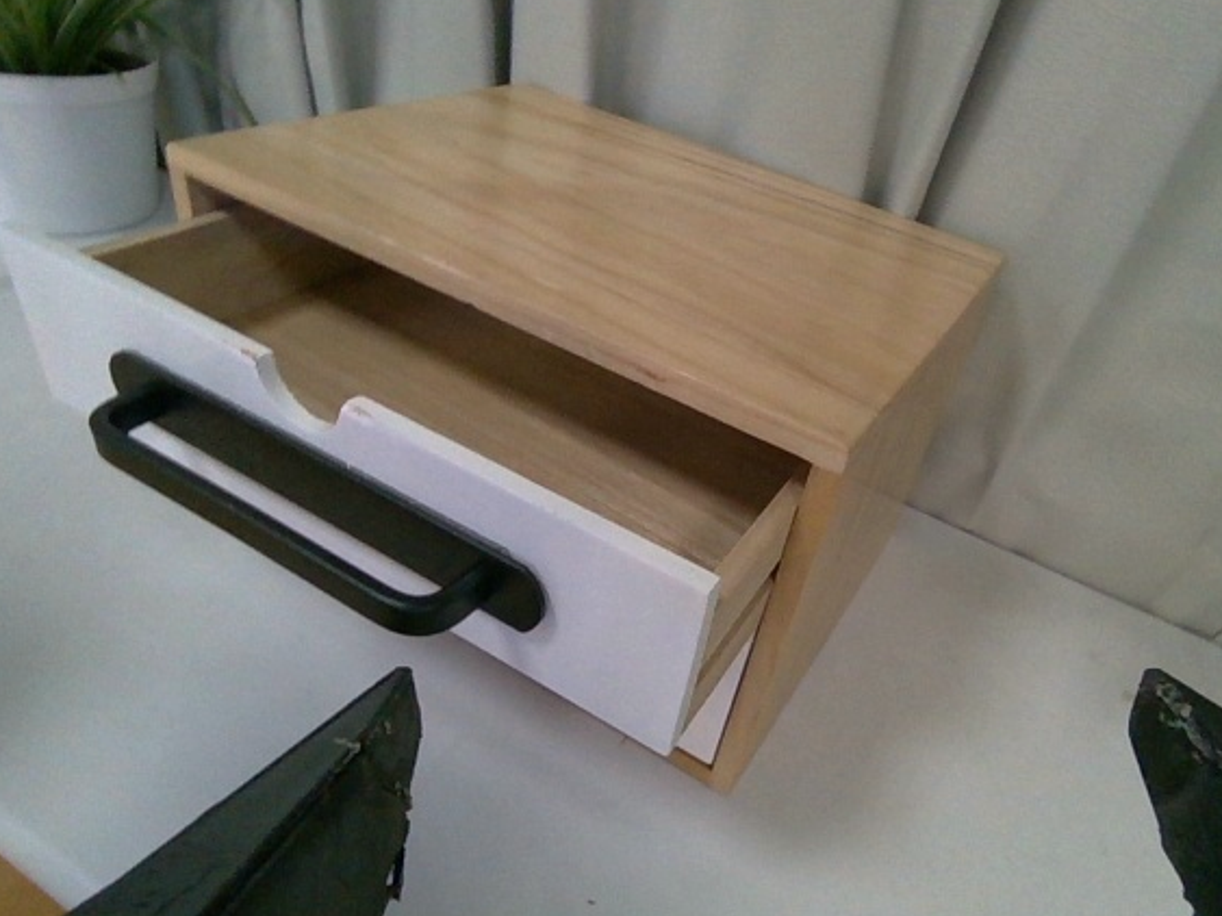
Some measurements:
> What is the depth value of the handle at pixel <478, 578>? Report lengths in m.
0.275
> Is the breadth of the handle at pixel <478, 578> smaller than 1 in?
No.
